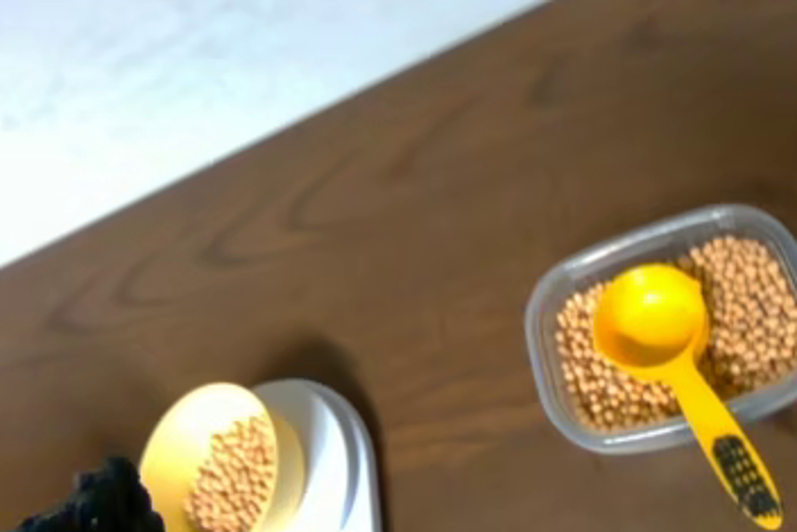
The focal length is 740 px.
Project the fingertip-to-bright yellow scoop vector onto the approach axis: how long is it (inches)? 12 inches.
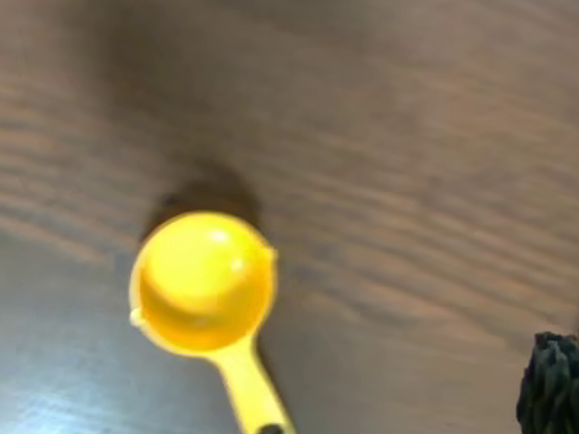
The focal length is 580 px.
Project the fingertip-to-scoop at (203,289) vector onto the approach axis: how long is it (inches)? 7 inches.
